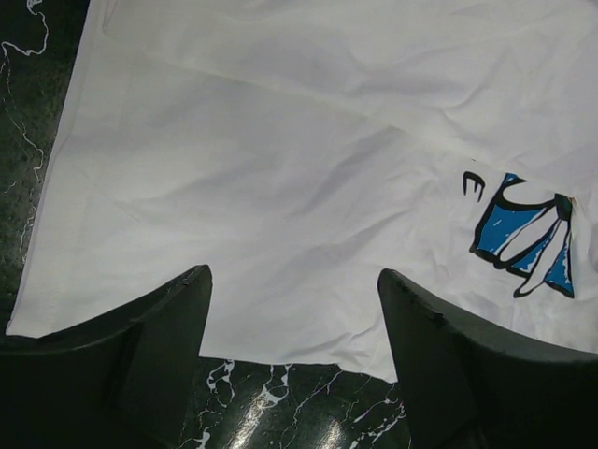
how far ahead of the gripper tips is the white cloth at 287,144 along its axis approximately 11.7 cm
